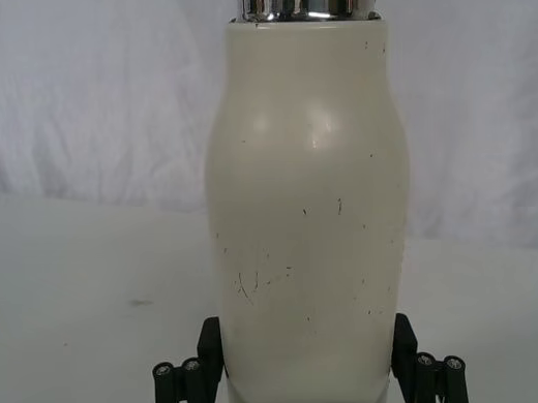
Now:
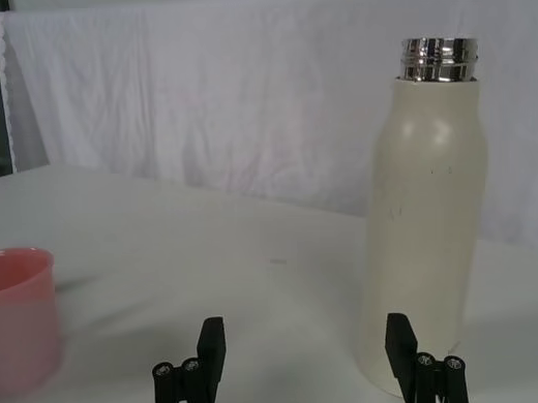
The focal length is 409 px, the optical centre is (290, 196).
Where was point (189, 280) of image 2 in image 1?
[3, 353]
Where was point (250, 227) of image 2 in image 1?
[115, 250]
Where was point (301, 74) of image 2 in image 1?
[169, 43]
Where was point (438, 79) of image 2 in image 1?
[306, 14]
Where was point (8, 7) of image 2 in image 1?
out of view
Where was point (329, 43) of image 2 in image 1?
[199, 0]
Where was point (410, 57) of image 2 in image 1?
out of view
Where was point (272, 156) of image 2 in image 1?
[147, 149]
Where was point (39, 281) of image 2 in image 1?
out of view
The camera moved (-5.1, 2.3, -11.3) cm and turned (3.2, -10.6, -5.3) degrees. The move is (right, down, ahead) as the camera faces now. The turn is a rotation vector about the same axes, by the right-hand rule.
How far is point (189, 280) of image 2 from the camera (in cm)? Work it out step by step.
Match in image 1: (3, 353)
Lens distortion: small
Without the rotation = (3, 353) rotated by (-3.2, 10.6, 5.3) degrees = (87, 340)
Parallax in x = 87 - 189 = -102 px
Pixels from centre = 87 - 290 = -203 px
Depth = (focal length * move right - pixels from centre * move ahead) / parallax = (409 * (-5.1) - (-203) * (-11.3)) / (-102) = (-2085.9 - 2293.9) / (-102) = -4379.8 / (-102) = 42.9 cm
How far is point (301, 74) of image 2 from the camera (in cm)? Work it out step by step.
Match in image 1: (169, 43)
Lens distortion: small
Without the rotation = (169, 43) rotated by (-3.2, 10.6, 5.3) degrees = (262, 67)
Parallax in x = 262 - 301 = -39 px
Pixels from centre = 262 - 290 = -28 px
Depth = (focal length * move right - pixels from centre * move ahead) / parallax = (409 * (-5.1) - (-28) * (-11.3)) / (-39) = (-2085.9 - 316.4) / (-39) = -2402.3 / (-39) = 61.6 cm
